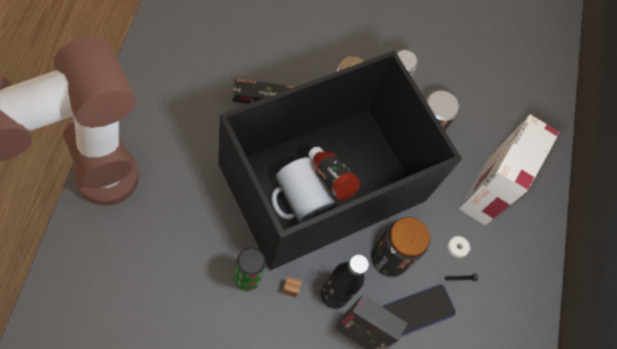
the box at (509, 170) z distance from camera (meters) = 1.23
dist the surface at (371, 121) to the bottle at (334, 173) (meters) = 0.27
estimated depth of the phone at (423, 308) (meters) = 1.30
the surface at (252, 230) depth value (meters) = 1.31
the surface at (58, 253) z-depth (meters) = 1.25
range to the bottle at (334, 173) (meters) = 1.24
further back: the surface at (371, 121) or the can at (250, 269) = surface at (371, 121)
viewer distance to the surface at (282, 125) (meters) = 1.33
